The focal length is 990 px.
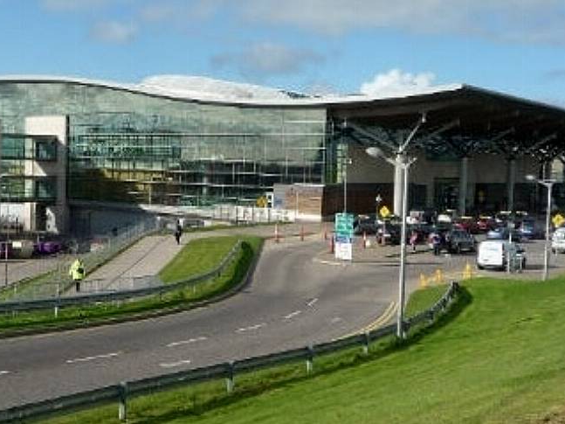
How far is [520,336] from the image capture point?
24.8 m

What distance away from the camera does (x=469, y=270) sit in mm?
49322

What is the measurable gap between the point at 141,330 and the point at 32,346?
4576 millimetres

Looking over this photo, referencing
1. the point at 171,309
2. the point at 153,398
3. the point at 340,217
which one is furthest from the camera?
the point at 340,217

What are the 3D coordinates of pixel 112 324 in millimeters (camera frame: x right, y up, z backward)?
(-5454, -3608, -31507)

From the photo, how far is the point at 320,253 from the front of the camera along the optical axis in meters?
58.3

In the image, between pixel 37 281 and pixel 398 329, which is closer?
pixel 398 329

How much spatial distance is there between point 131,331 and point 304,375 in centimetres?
938

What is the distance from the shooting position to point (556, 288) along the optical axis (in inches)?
1502

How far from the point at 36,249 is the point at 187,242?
785 inches

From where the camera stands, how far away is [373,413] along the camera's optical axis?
14643mm

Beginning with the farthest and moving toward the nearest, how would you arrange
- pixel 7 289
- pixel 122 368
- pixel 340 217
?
pixel 340 217
pixel 7 289
pixel 122 368

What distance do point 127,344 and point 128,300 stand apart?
345 inches

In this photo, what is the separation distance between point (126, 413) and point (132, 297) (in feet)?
60.6

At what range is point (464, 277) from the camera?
4722cm

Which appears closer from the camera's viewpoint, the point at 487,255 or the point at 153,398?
the point at 153,398

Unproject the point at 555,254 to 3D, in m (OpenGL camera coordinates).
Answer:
(17.22, -2.70, -62.19)

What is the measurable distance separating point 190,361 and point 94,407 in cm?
769

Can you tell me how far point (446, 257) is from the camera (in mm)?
58826

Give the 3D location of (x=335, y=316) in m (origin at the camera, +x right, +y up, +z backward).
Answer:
(1.90, -3.70, -35.11)

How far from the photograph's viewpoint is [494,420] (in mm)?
11973

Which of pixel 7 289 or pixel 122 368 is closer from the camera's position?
pixel 122 368

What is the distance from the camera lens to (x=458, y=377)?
57.5 ft
